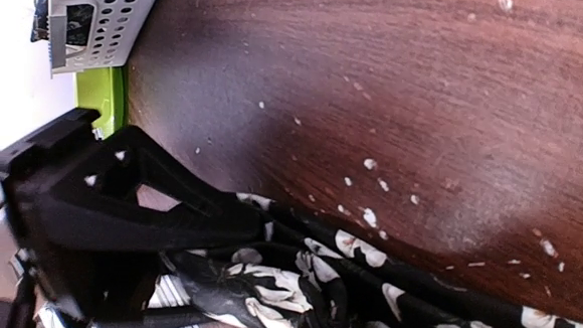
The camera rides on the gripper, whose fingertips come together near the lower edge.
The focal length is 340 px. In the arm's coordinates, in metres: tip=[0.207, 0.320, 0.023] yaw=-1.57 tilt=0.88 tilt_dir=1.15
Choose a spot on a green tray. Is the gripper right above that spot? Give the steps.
Green tray: at (99, 86)
Where the gripper would land: (360, 309)
Offset right in the image ~ -0.337 m
Offset up in the image ~ 0.100 m
Image right, in the arm's axes = (cos(yaw), sin(yaw)) = (cos(-1.57), sin(-1.57)) = (0.001, -1.000)
Image up, in the arm's axes = (-sin(yaw), cos(yaw)) = (1.000, 0.001)
Move = offset right * image right + offset up * image up = -0.337 * (0.001, -1.000) + 0.100 * (1.000, 0.001) = (0.100, 0.337) m
Target = tip + move = (0.207, 0.320) + (0.100, 0.337) = (0.307, 0.657) m
Distance to move = sqrt(0.100**2 + 0.337**2) = 0.352 m
Lined up (within 0.02 m)? 0.352 >= 0.02, so no
